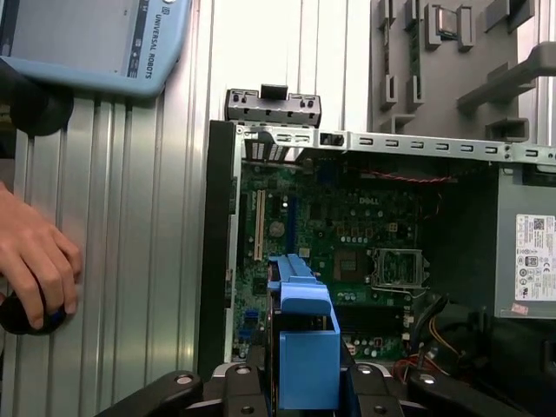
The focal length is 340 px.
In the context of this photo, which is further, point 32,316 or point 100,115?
point 100,115

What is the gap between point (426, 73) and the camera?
46.4cm

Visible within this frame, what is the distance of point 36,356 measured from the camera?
0.43m

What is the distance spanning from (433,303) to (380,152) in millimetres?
253

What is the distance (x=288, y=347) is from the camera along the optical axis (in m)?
0.12

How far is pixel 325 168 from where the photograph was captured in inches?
17.01

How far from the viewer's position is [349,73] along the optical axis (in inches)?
18.31

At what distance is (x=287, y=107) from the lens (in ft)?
1.06

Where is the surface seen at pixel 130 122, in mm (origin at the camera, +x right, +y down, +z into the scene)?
(-192, -119, 444)

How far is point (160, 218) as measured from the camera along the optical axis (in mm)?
443

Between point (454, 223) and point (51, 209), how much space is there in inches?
19.10

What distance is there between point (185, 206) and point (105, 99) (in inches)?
6.79

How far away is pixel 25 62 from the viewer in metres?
0.40

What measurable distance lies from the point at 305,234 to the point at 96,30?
35.8 centimetres

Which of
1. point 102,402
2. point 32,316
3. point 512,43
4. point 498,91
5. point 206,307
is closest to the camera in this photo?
point 206,307

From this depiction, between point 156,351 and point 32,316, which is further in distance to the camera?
point 156,351

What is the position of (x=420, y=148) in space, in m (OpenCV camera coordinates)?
(0.119, -0.054, 0.288)

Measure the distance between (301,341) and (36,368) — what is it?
46.5 cm

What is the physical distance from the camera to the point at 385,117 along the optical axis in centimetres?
45.7

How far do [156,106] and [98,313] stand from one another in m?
0.28

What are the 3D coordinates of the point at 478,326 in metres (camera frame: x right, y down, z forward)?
(0.270, 0.153, 0.460)

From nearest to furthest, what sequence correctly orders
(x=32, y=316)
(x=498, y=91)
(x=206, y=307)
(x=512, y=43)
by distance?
(x=206, y=307) < (x=32, y=316) < (x=498, y=91) < (x=512, y=43)
